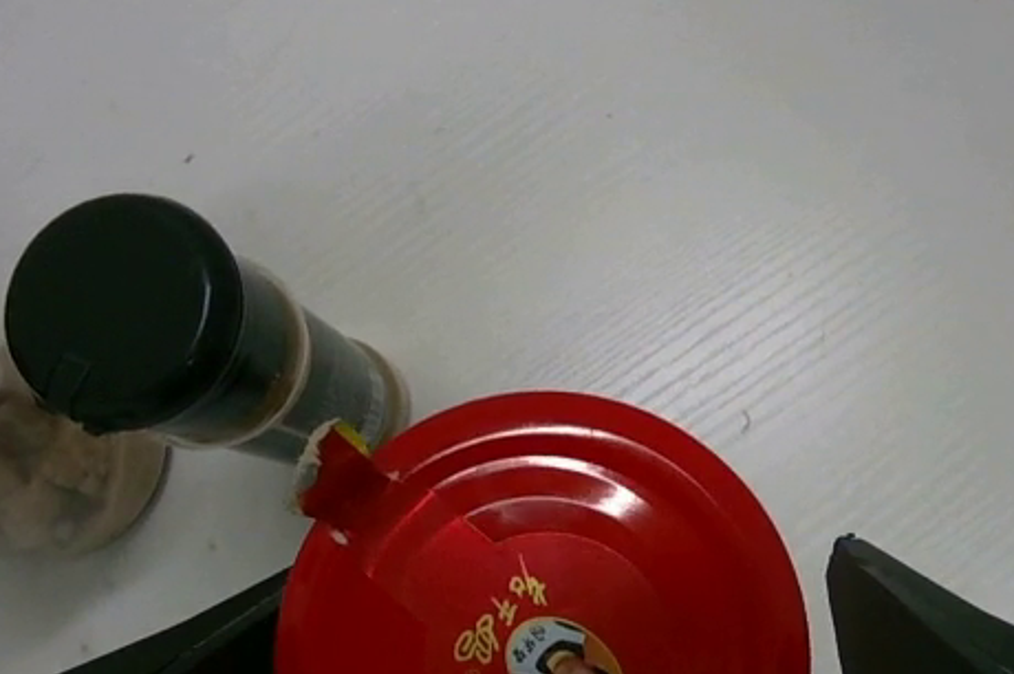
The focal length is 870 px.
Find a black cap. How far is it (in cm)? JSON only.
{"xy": [124, 302], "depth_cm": 14.4}
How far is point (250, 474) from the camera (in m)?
0.248
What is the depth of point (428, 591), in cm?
10.5
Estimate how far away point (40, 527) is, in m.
0.215
